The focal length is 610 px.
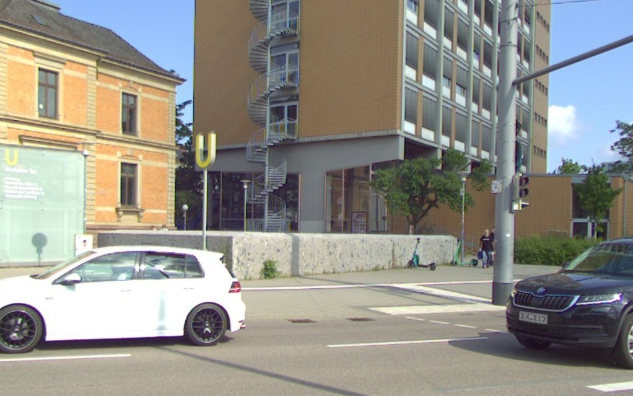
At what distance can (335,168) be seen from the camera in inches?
1680

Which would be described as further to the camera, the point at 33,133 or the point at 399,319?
the point at 33,133

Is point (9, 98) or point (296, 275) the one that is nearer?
point (296, 275)

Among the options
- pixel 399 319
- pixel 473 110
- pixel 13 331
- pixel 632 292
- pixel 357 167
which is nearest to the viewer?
pixel 13 331

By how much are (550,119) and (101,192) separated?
58.5 metres

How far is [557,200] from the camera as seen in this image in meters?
39.7

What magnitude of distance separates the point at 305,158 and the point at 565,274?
117 ft

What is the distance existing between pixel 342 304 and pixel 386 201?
23701mm

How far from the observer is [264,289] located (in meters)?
16.2

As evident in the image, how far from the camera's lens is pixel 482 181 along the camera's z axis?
41.7 m

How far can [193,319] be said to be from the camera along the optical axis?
868 cm

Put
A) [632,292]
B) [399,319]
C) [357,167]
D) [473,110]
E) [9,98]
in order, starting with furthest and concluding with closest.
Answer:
[473,110]
[357,167]
[9,98]
[399,319]
[632,292]

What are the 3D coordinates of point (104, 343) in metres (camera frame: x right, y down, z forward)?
(-3.03, 2.00, 8.47)

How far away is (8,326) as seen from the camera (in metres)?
7.45

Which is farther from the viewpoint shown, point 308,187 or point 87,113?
point 308,187

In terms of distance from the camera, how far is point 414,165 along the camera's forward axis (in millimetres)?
37950

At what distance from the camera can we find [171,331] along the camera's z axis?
336 inches

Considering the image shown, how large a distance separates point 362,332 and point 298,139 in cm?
3410

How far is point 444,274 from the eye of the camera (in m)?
22.4

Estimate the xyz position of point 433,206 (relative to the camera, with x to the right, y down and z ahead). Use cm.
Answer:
(781, 55, 4292)

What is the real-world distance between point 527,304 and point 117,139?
3109cm

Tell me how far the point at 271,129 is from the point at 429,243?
19845mm

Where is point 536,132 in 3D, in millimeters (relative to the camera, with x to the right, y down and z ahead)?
(23926, -6795, 71284)
